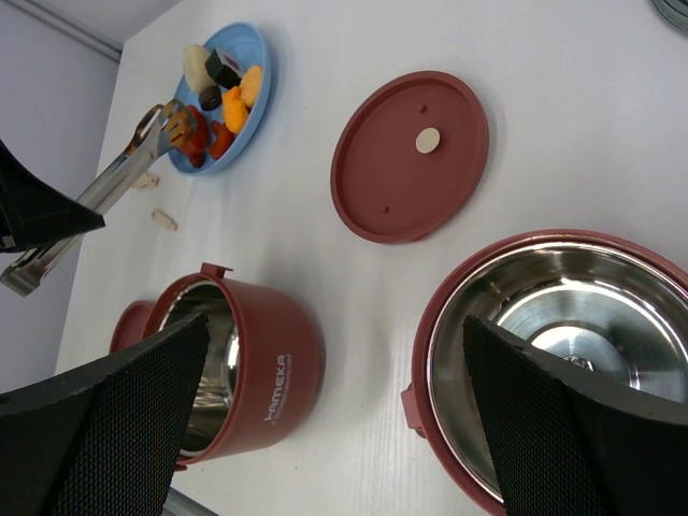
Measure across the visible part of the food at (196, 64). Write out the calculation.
Physical size ≈ 5.7 cm
Endpoints: (194, 44), (200, 91)
Apparent size = √((200 − 194)² + (91 − 44)²) = 47 px
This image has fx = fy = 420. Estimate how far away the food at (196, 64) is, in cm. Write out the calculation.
Depth = focal length × physical size ÷ apparent size = 420 × 5.7 ÷ 47 = 50.9 cm
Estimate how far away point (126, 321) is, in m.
0.579
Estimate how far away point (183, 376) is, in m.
0.125
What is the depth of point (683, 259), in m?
0.227
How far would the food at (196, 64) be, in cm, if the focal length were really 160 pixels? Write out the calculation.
Depth = focal length × physical size ÷ apparent size = 160 × 5.7 ÷ 47 = 19.4 cm
